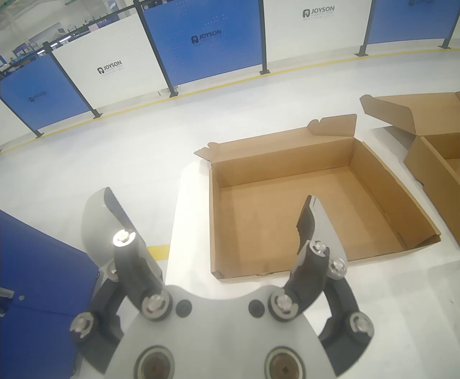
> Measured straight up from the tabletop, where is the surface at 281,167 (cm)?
2.5
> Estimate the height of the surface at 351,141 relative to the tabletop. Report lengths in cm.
6.0
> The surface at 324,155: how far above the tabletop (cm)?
3.8
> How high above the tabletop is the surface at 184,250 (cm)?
0.0
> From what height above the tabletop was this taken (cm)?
31.3
